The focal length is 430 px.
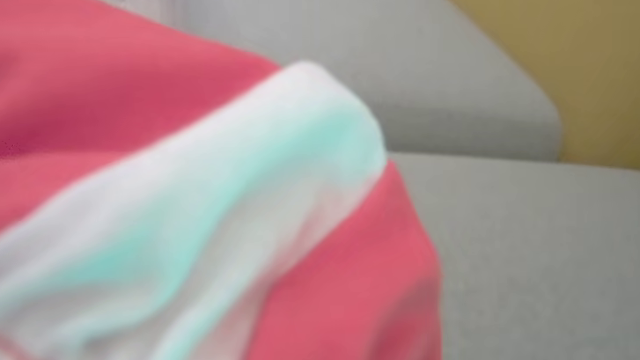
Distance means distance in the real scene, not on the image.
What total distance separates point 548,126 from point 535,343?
19.24 inches

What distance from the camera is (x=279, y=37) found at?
626 mm

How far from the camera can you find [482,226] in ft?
1.454

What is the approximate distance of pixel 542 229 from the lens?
47.4 centimetres

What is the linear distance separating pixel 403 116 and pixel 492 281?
0.901 ft

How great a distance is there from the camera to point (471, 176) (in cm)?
50.6

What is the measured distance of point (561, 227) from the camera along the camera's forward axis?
48.8 cm

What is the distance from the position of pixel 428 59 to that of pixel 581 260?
38.2cm

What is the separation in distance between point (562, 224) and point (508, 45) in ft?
1.651

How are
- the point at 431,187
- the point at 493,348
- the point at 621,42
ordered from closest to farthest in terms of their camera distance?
the point at 493,348 < the point at 431,187 < the point at 621,42

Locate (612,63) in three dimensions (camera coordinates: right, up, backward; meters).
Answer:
(0.432, 0.176, -0.723)

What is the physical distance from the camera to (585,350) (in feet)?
1.235

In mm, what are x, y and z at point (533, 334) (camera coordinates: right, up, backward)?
(156, -114, -369)

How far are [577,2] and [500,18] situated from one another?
15.6 cm

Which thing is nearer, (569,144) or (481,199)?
(481,199)

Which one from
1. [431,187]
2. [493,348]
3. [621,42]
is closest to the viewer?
[493,348]

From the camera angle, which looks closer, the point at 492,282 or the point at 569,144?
the point at 492,282

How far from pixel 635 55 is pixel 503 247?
0.461 meters

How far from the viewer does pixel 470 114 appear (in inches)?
26.40

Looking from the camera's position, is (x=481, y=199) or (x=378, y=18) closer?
(x=481, y=199)

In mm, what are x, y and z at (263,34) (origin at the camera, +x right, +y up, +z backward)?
(-80, 209, -622)

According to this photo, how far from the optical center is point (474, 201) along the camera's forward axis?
18.57 inches

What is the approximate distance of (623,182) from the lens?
615mm
